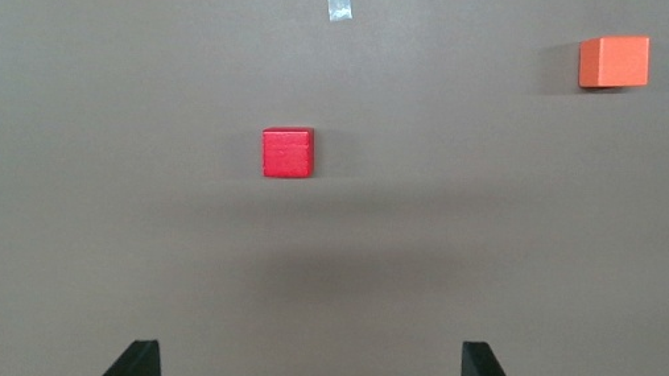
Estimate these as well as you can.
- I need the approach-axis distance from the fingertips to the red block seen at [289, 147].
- Roughly 368 millimetres.
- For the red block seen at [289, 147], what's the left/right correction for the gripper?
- 47 millimetres left, approximately.
